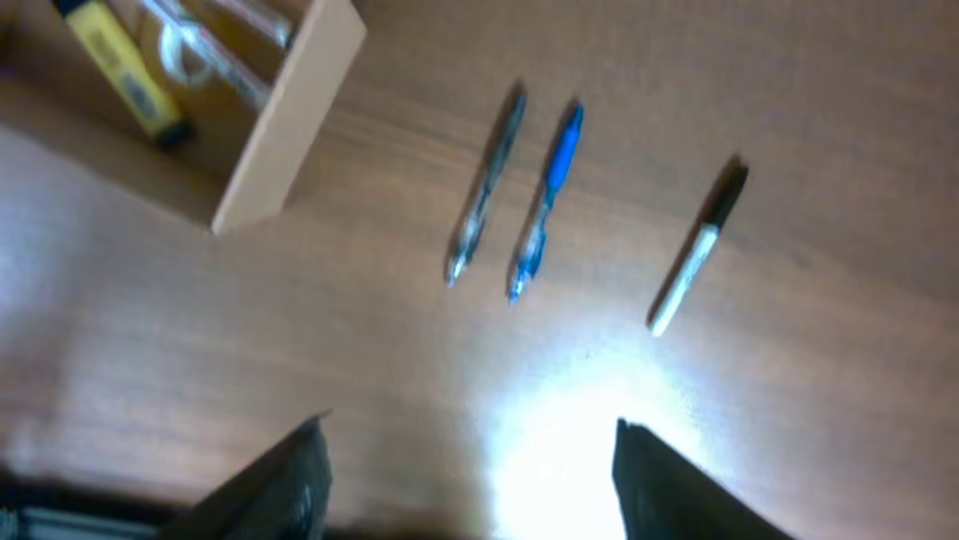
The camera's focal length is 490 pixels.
How far sideways must you move the gripper to be aligned with the yellow highlighter located at (x=155, y=122)?
left: 204 mm
how far the blue-capped marker located at (x=534, y=242) from gripper fingers
around 266 mm
Estimate how much forward motion is left before the fingertips come level with the black pen located at (x=708, y=234).
around 260 mm
